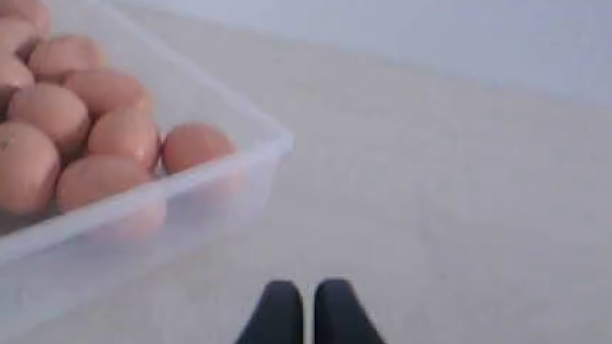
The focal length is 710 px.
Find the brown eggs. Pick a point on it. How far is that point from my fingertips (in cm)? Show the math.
Where the fingertips would meet: pixel (313, 328), depth ≈ 12.0 cm
Brown eggs: pixel (18, 162), depth ≈ 36.9 cm
Ahead = object depth - fingertip depth = 36.9 - 12.0 = 24.9 cm
Right of the fingertips ≈ -15.4 cm
Down from the fingertips ≈ -2.0 cm
Straight-line distance = sqrt(ahead^2 + right^2 + down^2) = sqrt(24.9^2 + (-15.4)^2 + (-2.0)^2) = 29.3 cm
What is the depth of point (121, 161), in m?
0.39
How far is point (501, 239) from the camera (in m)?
0.50
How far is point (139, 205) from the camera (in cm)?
33.6
